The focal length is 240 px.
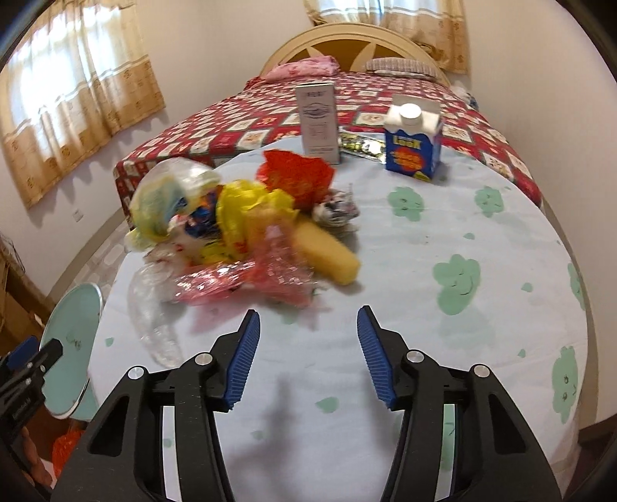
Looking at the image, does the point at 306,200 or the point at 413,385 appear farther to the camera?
the point at 306,200

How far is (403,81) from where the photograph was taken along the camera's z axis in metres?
1.18

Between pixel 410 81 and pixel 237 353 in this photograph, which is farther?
pixel 410 81

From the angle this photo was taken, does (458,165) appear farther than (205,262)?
Yes

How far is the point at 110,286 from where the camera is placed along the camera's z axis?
3.612ft

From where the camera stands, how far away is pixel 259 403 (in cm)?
13.6

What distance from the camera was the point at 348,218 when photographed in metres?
0.20

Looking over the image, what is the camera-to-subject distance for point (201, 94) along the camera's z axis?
6.673 ft

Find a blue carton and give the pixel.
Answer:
[412, 143]

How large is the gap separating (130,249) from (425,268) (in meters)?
0.29

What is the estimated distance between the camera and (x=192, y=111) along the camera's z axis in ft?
6.64

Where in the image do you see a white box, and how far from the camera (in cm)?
(318,120), 30.5 cm

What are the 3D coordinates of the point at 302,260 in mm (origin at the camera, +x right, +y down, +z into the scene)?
(-2, 6, 189)

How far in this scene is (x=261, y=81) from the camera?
1.70 m

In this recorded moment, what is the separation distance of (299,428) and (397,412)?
2.48 inches

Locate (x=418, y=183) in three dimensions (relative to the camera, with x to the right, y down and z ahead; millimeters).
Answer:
(153, -95, 286)

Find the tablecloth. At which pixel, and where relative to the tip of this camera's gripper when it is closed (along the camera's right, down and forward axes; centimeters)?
(442, 327), offset (10.3, 2.0, 2.4)

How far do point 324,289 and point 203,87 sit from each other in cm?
286.3

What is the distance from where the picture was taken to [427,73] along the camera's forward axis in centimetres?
127.3

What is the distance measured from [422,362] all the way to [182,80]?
280.3 centimetres
